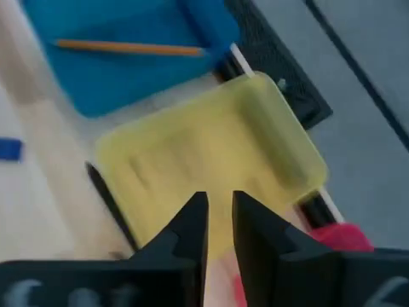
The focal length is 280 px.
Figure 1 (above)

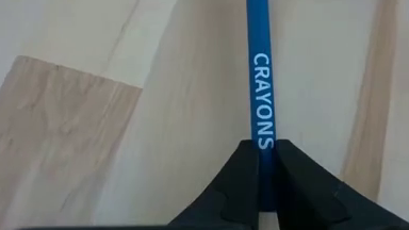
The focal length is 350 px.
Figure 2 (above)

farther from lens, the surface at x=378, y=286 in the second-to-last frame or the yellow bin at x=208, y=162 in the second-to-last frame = The yellow bin at x=208, y=162 in the second-to-last frame.
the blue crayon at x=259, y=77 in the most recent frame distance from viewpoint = 110 mm.
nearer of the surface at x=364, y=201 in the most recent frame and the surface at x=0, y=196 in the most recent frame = The surface at x=364, y=201 in the most recent frame.
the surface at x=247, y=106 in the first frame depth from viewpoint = 311 mm.
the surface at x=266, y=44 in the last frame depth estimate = 113 mm.
